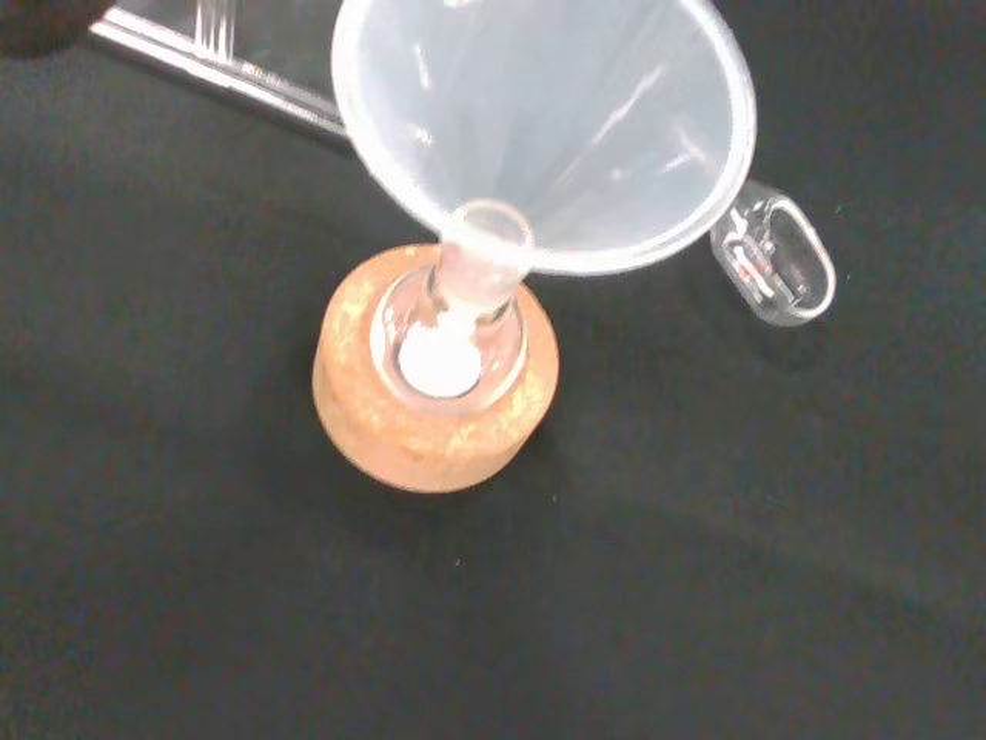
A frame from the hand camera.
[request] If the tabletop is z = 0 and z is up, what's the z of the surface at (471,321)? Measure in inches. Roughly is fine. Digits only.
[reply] 2
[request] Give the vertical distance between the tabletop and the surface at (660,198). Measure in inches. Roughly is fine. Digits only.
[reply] 6
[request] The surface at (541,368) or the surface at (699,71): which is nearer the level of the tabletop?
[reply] surface at (541,368)
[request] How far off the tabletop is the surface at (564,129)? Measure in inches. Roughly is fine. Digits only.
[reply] 5
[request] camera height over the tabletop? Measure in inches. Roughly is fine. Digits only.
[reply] 11
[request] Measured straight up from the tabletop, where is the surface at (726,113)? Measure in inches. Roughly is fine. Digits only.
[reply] 6
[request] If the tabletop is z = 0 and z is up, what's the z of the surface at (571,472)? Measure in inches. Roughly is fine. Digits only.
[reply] 0
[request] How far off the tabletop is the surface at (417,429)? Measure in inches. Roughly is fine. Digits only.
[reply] 1
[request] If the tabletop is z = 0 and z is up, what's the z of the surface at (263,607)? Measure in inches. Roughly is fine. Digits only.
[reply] 0
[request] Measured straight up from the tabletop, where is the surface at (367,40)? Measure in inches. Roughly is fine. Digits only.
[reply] 6
